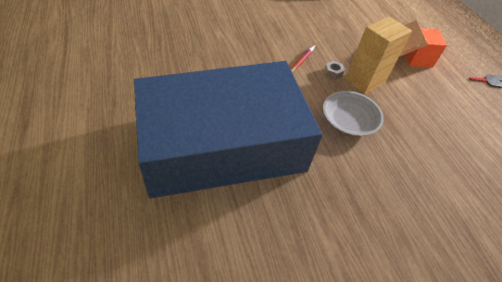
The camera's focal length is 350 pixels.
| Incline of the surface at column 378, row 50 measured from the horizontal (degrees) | 90 |
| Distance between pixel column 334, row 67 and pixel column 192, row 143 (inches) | 12 |
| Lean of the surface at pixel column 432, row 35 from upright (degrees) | 90 |
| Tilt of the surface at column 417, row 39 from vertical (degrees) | 52 |
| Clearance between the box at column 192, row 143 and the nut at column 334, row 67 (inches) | 4 |
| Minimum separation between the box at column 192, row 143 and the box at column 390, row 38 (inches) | 5 |
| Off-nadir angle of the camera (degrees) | 37 |
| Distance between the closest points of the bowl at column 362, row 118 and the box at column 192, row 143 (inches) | 2 |
